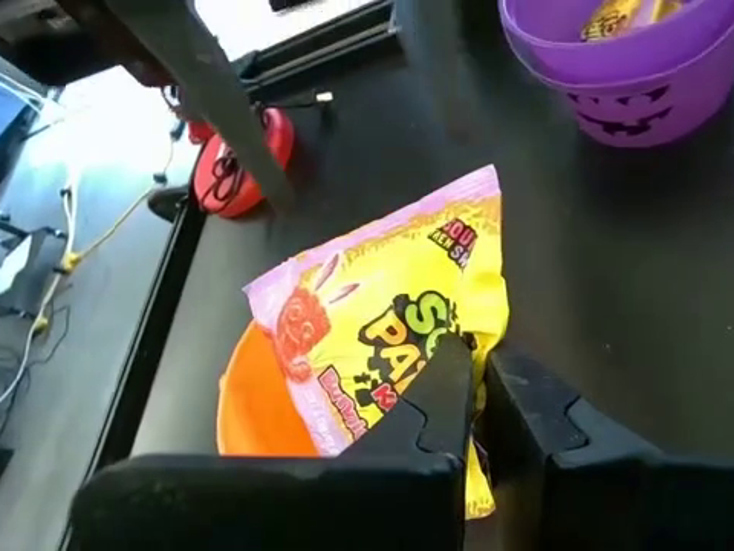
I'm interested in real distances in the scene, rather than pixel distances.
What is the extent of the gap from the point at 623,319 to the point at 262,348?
23.0cm

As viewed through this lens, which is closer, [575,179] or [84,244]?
[575,179]

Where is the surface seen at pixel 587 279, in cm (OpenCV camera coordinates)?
(14.9, 0.3, 32.1)

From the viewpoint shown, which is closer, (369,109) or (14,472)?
(369,109)

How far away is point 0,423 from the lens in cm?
265.2

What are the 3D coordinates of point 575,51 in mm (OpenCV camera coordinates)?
(115, -124, 263)

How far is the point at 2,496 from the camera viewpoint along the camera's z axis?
7.799ft

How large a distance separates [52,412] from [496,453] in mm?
2840

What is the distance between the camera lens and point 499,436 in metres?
0.08

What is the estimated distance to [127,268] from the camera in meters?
2.56

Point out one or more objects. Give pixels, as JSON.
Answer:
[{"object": "packet", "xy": [393, 312]}]

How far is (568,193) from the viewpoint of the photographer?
356 millimetres

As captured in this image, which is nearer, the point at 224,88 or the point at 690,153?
the point at 224,88

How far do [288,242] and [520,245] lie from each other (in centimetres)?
25.6

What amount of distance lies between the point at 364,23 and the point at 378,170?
0.733ft

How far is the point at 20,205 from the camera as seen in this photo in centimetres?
379.3

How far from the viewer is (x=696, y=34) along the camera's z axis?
9.42 inches

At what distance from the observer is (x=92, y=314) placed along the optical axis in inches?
101.69
